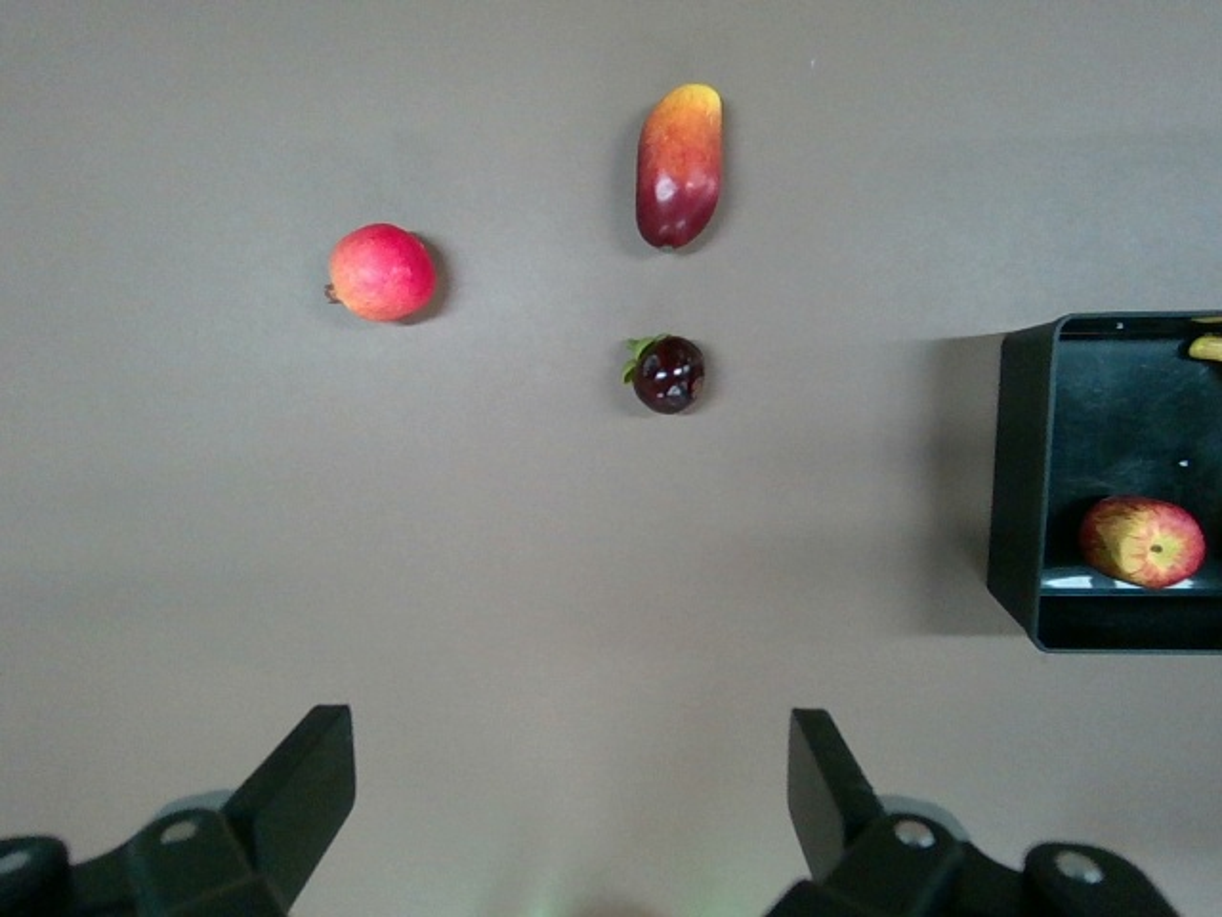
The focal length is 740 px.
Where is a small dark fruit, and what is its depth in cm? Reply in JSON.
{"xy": [663, 371], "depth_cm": 56.9}
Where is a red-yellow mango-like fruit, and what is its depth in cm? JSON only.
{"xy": [680, 132], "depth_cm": 54.2}
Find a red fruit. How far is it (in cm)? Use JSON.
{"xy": [384, 277], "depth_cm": 56.1}
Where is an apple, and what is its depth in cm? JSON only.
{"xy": [1138, 539], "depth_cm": 54.7}
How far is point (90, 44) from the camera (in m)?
0.616
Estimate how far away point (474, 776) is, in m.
0.690
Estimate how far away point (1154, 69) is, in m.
0.559
